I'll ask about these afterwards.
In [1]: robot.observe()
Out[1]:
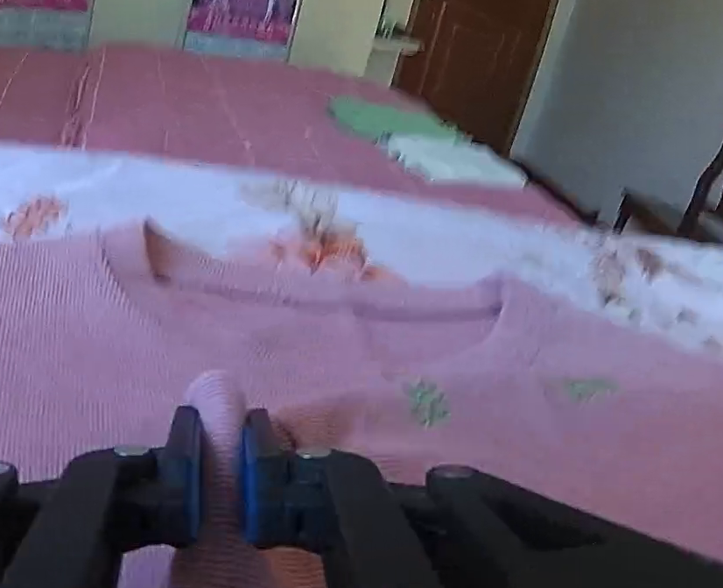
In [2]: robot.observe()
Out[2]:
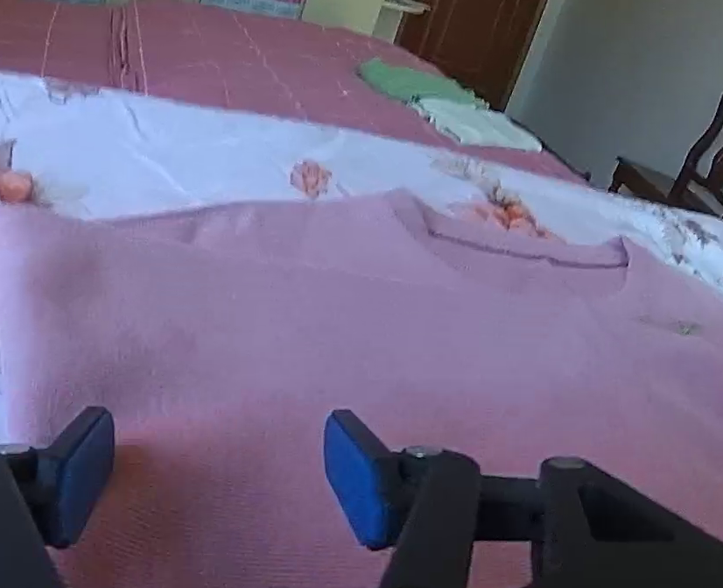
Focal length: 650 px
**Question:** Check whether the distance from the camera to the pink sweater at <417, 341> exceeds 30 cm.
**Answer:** No

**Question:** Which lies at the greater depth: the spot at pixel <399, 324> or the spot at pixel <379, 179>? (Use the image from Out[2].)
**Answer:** The spot at pixel <379, 179>

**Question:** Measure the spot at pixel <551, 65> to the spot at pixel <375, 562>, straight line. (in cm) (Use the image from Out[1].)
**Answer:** 349.3 cm

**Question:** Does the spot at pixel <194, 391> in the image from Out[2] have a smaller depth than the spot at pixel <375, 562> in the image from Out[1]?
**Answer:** No

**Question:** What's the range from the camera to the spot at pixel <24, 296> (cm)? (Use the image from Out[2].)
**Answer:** 17.7 cm

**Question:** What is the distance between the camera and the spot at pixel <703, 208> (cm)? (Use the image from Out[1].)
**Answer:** 232.9 cm

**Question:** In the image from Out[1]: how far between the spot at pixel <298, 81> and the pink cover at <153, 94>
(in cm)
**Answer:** 50.1 cm

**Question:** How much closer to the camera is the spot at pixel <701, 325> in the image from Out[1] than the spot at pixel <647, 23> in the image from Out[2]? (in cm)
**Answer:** 232.2 cm

